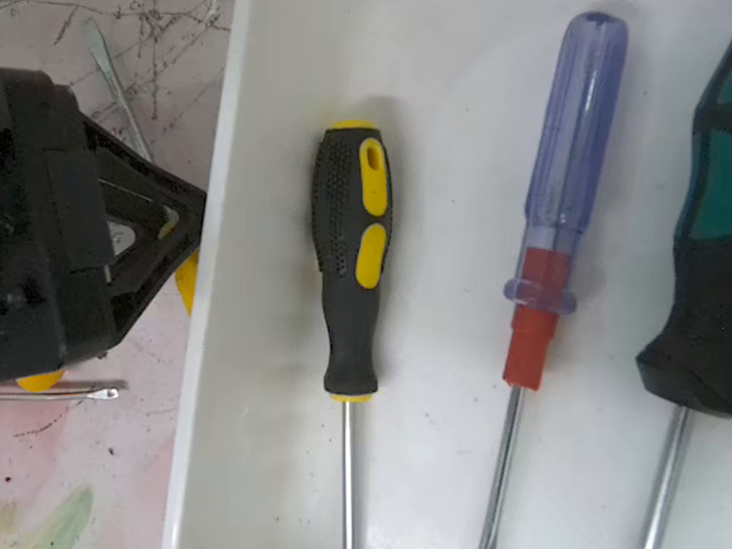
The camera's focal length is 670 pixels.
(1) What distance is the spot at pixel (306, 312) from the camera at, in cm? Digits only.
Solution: 22.8
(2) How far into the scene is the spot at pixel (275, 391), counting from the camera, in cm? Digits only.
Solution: 21.8
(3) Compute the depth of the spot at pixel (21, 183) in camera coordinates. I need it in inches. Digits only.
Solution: 5.6
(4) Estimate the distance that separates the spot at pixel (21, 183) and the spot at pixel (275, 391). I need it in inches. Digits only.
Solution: 4.1
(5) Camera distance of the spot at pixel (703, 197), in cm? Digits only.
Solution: 18.2
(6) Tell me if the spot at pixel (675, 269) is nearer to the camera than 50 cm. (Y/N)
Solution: Y
